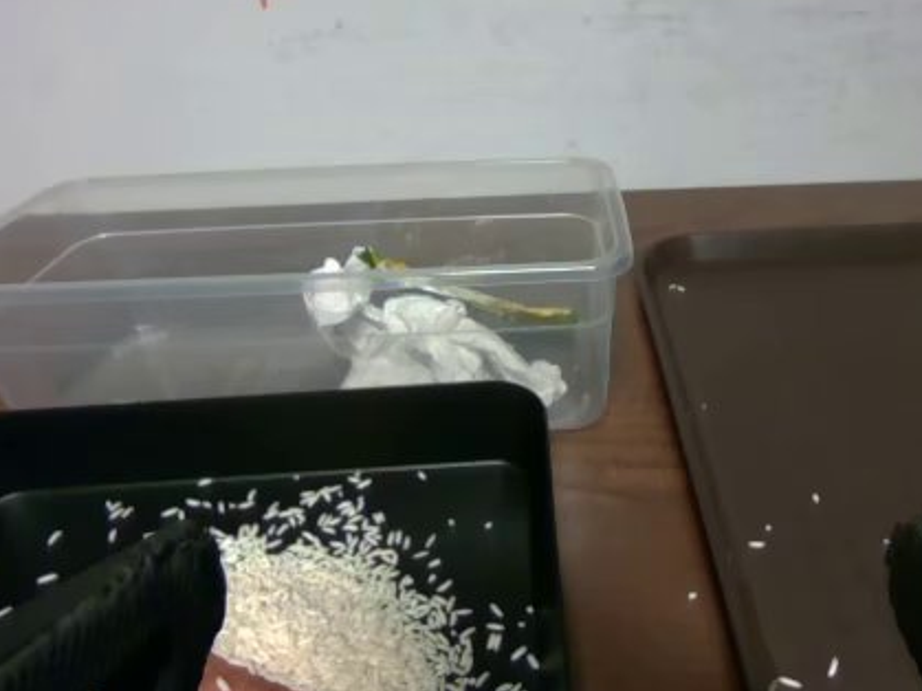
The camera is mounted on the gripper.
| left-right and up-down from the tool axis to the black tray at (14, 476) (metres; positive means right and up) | -0.247, -0.143 |
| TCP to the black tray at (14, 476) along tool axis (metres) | 0.186 |
